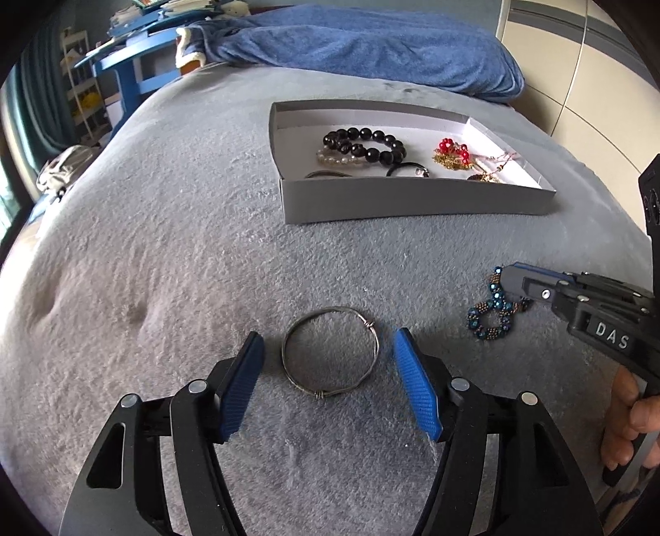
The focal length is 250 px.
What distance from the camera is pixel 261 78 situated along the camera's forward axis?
509 mm

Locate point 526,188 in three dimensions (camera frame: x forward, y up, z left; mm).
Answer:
(173, 77, -180)

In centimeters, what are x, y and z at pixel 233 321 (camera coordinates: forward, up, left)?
(12.4, -2.5, 5.0)

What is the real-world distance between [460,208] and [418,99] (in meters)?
0.448

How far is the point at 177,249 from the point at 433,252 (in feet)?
0.574

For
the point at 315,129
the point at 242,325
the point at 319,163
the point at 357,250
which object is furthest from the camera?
the point at 315,129

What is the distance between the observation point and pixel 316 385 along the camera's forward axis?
0.354 ft

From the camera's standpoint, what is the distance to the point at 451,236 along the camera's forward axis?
6.89 inches

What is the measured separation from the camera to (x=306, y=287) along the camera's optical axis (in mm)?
141

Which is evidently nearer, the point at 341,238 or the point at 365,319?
the point at 365,319

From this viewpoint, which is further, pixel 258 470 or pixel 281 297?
pixel 281 297

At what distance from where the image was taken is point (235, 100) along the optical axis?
36.5 cm

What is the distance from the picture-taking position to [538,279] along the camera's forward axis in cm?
11.7

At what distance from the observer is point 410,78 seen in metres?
0.687

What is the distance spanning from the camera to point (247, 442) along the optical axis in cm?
8.8

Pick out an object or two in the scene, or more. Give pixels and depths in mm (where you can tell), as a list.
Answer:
- shallow grey box [413, 200]: 167 mm
- black bead bracelet [365, 144]
- cream wall [578, 83]
- blue blanket [371, 45]
- thin silver wire bangle [330, 355]
- blue desk [136, 62]

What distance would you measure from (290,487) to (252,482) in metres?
0.016

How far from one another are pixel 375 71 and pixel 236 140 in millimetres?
755
